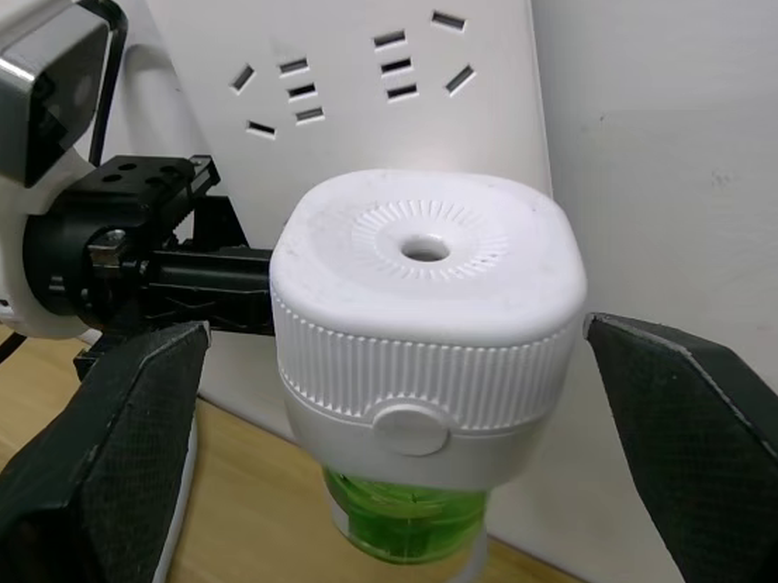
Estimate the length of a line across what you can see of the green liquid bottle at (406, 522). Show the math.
Actual size: about 3.8 cm
Edge pixels: (333, 512), (475, 533)
Size in pixels = sqrt((475 - 333)^2 + (533 - 512)^2) = 144 px
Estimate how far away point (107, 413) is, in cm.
6.7
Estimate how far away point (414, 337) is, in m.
0.083
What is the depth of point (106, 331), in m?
0.165
